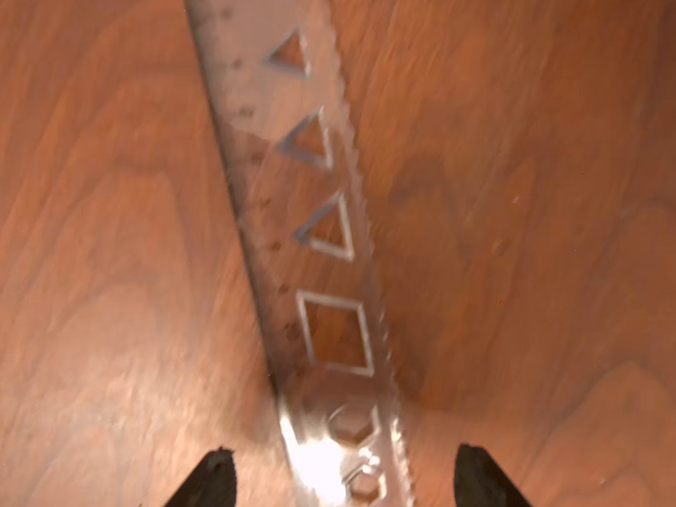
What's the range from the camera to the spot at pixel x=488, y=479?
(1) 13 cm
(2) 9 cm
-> (2) 9 cm
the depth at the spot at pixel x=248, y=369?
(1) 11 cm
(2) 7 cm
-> (1) 11 cm
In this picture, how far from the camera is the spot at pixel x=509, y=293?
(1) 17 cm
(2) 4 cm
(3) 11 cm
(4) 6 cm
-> (3) 11 cm
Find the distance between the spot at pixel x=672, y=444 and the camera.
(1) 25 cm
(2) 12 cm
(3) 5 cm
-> (2) 12 cm
